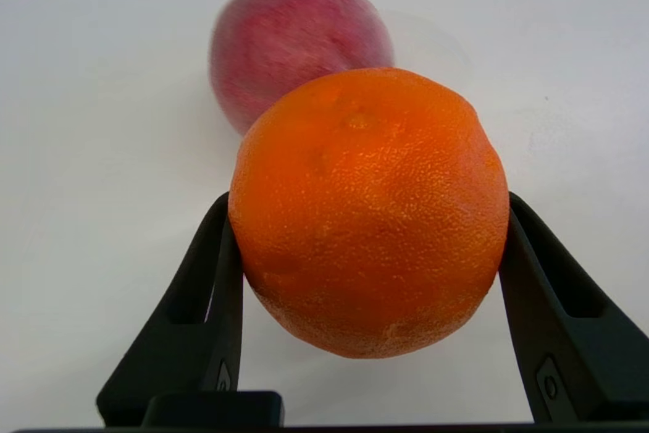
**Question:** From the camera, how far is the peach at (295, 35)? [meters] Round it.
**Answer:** About 0.13 meters.

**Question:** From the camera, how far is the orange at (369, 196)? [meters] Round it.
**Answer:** About 0.08 meters.

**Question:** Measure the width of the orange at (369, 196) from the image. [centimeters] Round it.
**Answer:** That'd be about 6 centimeters.

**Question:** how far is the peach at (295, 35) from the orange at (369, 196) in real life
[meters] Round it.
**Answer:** 0.08 meters

